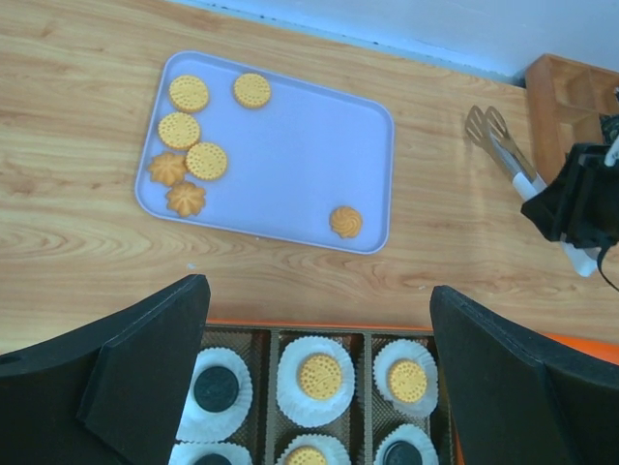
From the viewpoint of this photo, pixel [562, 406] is 0.067 metres away.
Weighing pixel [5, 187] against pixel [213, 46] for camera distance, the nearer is pixel [5, 187].
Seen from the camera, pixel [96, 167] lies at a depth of 0.470 metres.
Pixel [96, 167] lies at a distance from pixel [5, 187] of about 0.089 metres.
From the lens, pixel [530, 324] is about 0.574 metres away.
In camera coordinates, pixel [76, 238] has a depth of 0.445 metres.
